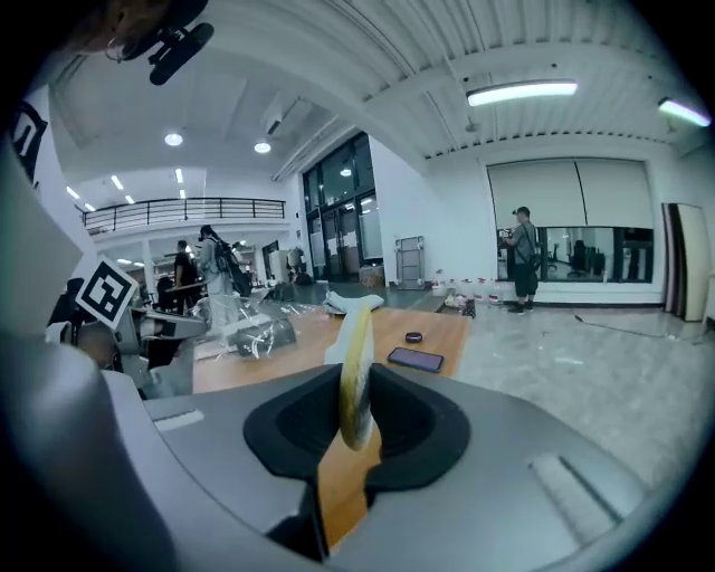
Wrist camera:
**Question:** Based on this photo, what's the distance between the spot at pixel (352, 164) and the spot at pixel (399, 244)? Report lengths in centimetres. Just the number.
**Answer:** 283.0

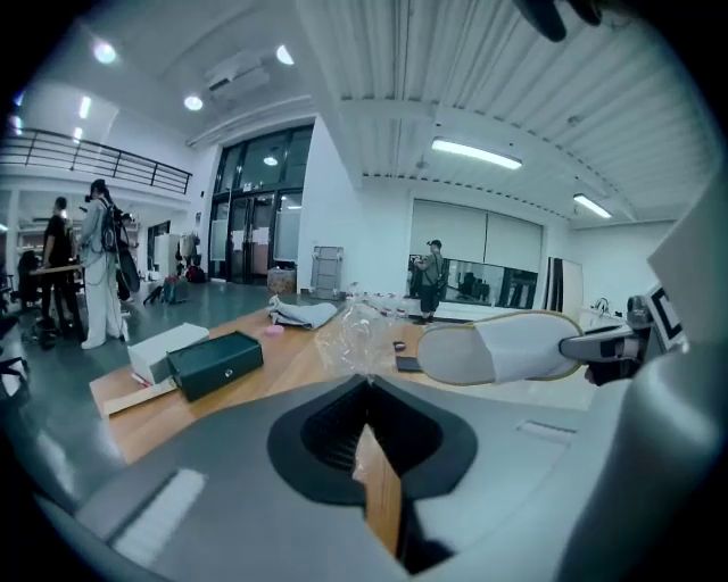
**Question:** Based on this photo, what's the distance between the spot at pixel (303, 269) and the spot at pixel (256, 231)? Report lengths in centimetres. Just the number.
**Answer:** 175.6

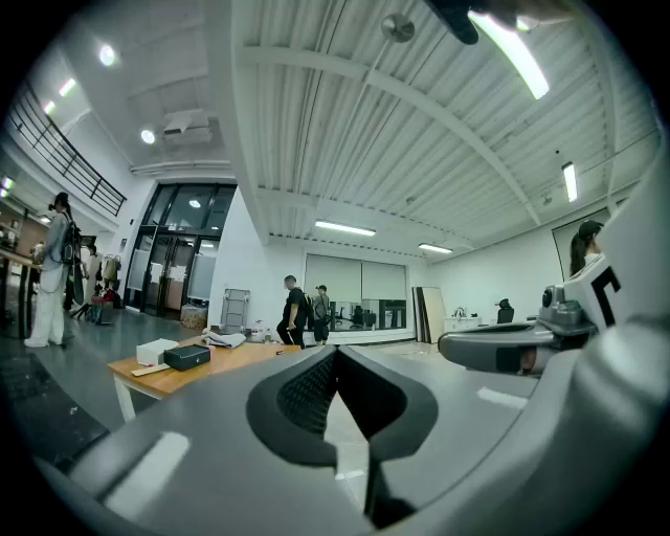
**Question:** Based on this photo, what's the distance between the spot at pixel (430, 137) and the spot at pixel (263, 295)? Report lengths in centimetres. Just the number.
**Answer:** 418.5

